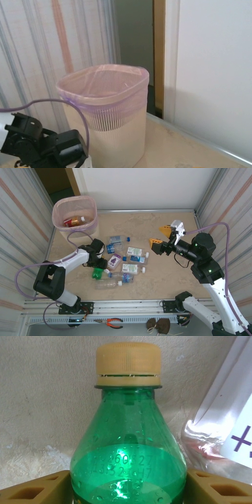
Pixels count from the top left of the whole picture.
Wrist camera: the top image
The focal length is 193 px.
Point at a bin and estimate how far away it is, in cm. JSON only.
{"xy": [104, 117], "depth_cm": 48.6}
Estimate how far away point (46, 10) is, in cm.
73.4
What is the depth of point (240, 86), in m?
0.62
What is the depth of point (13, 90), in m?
0.76
